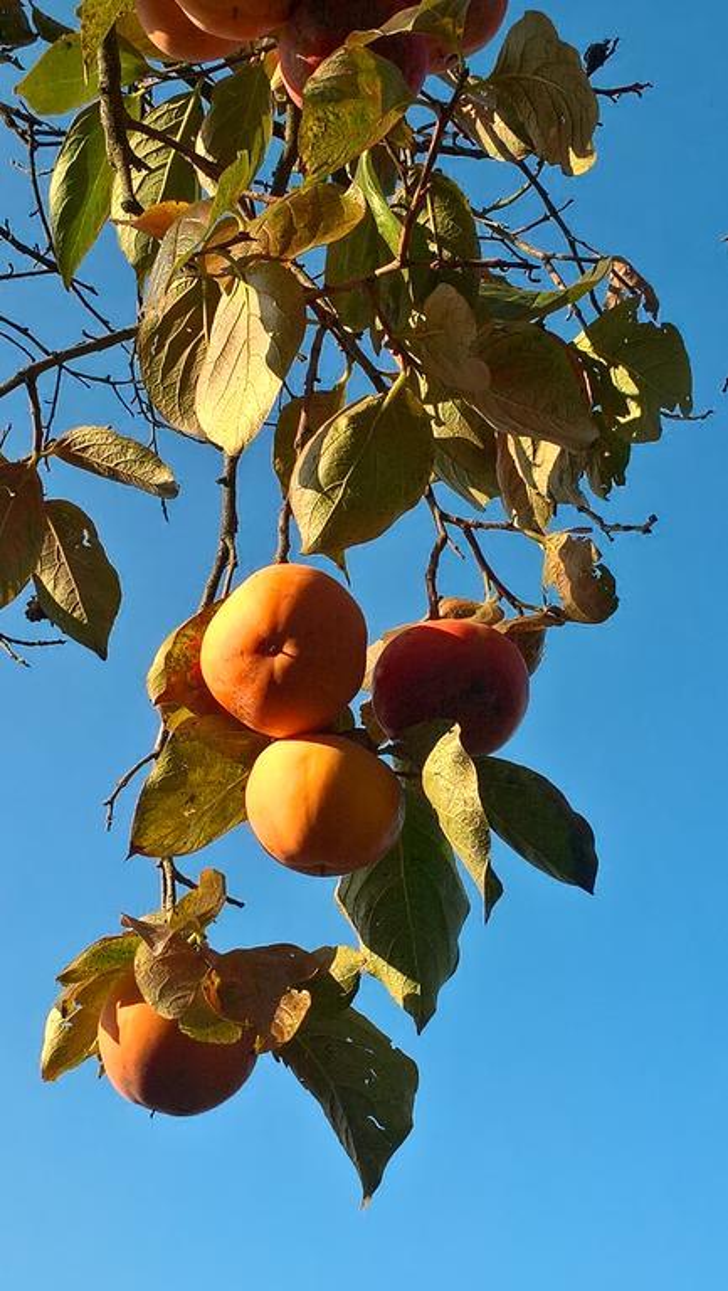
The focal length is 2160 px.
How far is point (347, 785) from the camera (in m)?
0.904
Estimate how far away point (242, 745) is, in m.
0.967
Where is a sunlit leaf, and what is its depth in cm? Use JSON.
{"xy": [409, 913], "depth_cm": 100.8}
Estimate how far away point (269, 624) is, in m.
0.923
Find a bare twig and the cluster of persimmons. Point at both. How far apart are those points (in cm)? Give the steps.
Bare twig: at (429, 165), depth ≈ 87.9 cm
Cluster of persimmons: at (310, 772), depth ≈ 90.1 cm
Difference across the image ≈ 25.3 cm
Depth difference = 90.1 − 87.9 = 2.2 cm
Straight-line distance = √(difference across the image² + depth difference²) = √(25.3² + 2.2²) = 25.4 cm
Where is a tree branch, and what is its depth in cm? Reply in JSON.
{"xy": [116, 123], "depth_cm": 102.0}
